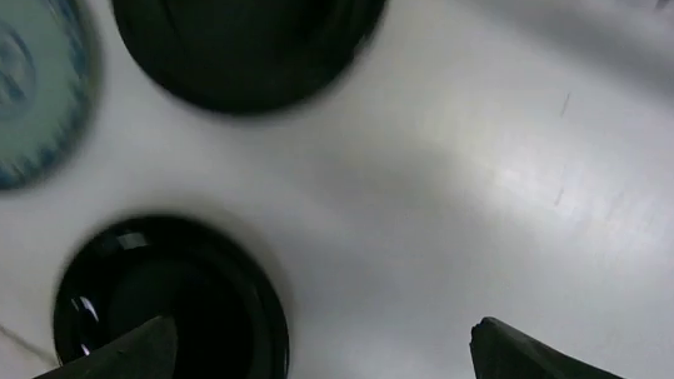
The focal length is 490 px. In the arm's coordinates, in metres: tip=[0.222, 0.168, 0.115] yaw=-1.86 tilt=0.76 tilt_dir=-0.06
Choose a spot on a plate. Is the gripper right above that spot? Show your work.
Plate: at (8, 74)
Spot straight below the gripper: (375, 265)
Gap right in the image ≈ -0.228 m
Gap up in the image ≈ 0.116 m
Image right, in the arm's axes = (cos(yaw), sin(yaw)) = (cos(-1.86), sin(-1.86)) = (-0.285, -0.958)
Image up, in the arm's axes = (-sin(yaw), cos(yaw)) = (0.958, -0.285)
Move = gap right * image right + gap up * image up = -0.228 * (-0.285, -0.958) + 0.116 * (0.958, -0.285) = (0.176, 0.185) m
Target = tip + move = (0.222, 0.168) + (0.176, 0.185) = (0.398, 0.353) m
Distance to move = sqrt(0.176^2 + 0.185^2) = 0.255 m
Lined up (within 0.02 m)? 0.255 >= 0.02, so no
